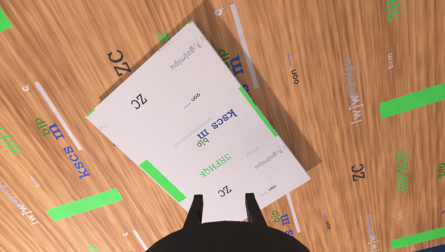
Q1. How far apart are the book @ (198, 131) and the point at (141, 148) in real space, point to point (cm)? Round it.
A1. roughly 7 cm

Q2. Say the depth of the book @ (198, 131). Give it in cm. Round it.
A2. roughly 24 cm

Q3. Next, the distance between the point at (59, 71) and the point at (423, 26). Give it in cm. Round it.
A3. roughly 40 cm

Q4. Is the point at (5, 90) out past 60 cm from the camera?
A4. no

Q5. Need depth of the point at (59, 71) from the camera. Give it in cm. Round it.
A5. roughly 23 cm

